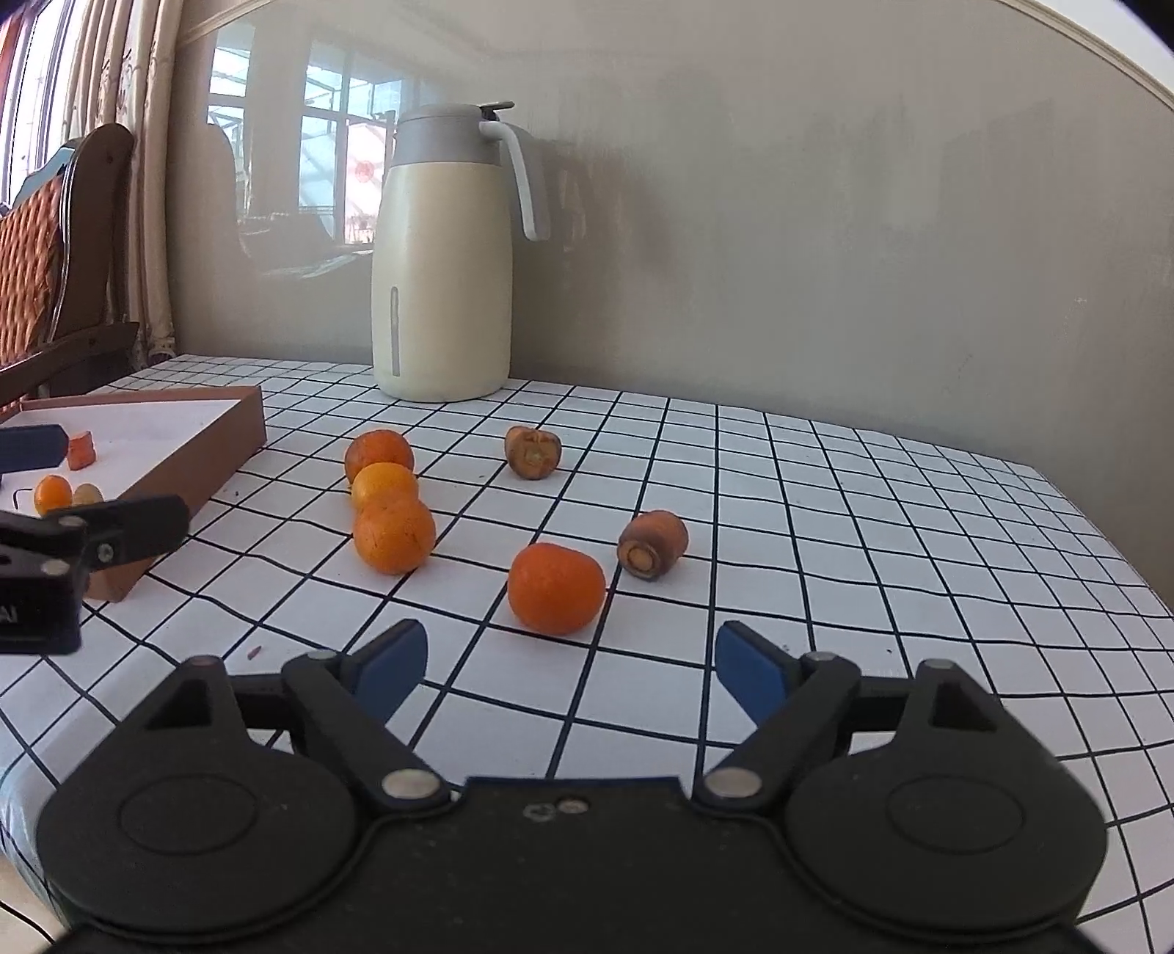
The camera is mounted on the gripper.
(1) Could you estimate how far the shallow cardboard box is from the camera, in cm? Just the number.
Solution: 30.7
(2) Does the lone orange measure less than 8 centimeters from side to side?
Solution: yes
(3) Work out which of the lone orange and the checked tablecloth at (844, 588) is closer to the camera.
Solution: lone orange
